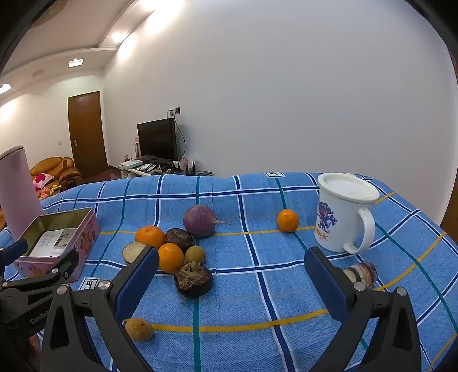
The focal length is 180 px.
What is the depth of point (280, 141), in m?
1.172
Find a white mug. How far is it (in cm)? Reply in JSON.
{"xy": [347, 198], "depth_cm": 18.1}
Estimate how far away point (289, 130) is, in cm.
110.3
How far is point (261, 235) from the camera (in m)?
0.274
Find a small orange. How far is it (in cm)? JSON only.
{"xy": [288, 219], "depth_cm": 27.0}
